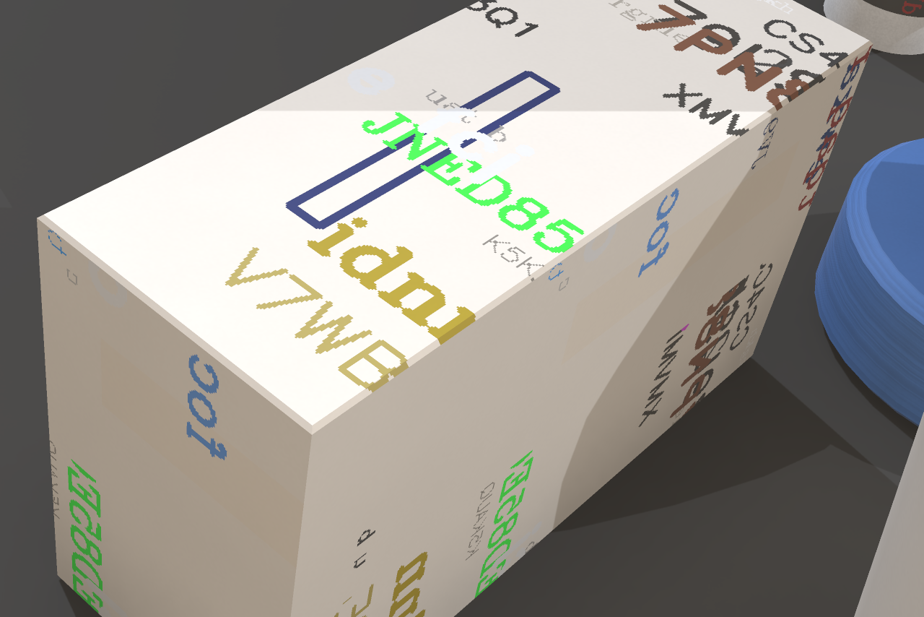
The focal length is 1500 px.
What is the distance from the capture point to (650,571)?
0.33 m

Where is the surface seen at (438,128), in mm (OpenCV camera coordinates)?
(-4, -33, 277)

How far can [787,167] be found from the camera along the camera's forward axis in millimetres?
325

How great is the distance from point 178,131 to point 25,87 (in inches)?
1.85

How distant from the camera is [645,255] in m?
0.29

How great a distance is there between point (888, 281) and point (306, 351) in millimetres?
190

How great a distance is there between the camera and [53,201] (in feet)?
1.29

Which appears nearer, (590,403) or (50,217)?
(50,217)

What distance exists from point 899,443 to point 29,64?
26.5 cm

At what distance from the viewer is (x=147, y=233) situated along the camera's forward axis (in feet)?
0.80

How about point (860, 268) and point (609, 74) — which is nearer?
point (609, 74)

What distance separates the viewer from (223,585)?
10.20 inches

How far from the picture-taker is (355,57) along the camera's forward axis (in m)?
0.46

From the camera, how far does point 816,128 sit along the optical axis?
32.6 centimetres

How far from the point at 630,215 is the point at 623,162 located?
1.4cm

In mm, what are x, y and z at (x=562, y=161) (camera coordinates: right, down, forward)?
(19, -27, 275)

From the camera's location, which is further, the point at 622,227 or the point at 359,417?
the point at 622,227
